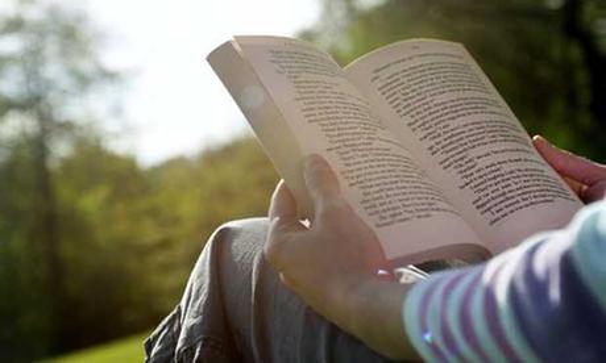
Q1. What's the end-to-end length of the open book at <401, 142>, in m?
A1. 0.230 m

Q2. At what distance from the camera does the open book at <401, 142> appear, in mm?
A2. 1128 mm

